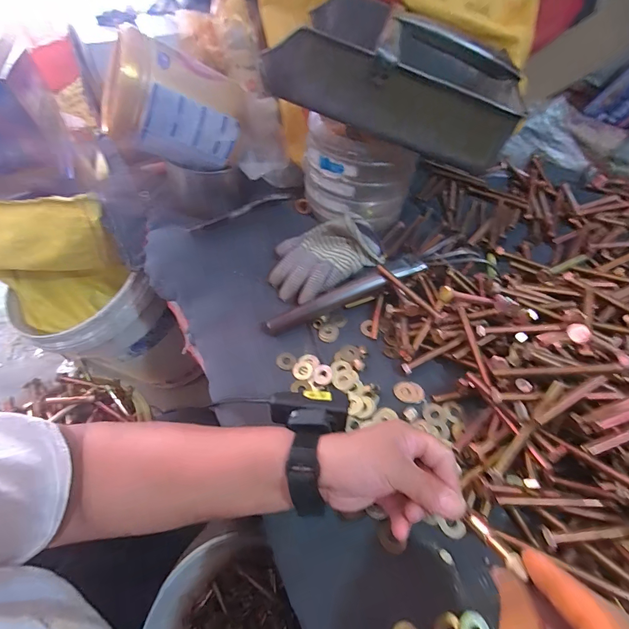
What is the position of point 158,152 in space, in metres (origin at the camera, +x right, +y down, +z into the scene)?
(-0.218, -0.226, 0.489)

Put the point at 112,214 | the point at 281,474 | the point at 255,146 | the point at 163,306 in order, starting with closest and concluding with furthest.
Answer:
the point at 281,474 < the point at 255,146 < the point at 112,214 < the point at 163,306

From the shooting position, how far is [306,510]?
0.898 ft

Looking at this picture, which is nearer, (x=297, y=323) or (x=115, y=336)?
(x=297, y=323)

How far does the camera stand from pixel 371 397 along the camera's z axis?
0.397 m

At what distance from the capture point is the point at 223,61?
596 mm

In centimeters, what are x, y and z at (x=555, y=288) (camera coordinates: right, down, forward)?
(30.6, -3.3, 44.5)

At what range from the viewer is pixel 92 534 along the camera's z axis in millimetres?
304

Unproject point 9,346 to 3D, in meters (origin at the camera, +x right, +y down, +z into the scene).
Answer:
(-0.918, 0.097, 1.053)

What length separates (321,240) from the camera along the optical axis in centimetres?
51.1

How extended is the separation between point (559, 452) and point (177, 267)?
1.656 feet

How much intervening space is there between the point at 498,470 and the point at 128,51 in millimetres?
617

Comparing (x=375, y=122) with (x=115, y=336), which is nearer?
(x=375, y=122)

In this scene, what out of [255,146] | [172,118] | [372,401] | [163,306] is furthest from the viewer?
[163,306]

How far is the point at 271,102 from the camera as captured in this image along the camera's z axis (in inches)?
22.15

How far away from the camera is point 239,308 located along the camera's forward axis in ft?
1.566

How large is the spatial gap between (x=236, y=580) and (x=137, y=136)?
0.699m

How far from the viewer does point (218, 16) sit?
569mm

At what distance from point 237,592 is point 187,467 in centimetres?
44.1

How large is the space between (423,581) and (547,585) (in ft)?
0.419

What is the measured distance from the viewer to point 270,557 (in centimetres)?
59.2

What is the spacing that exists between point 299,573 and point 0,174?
0.962 metres
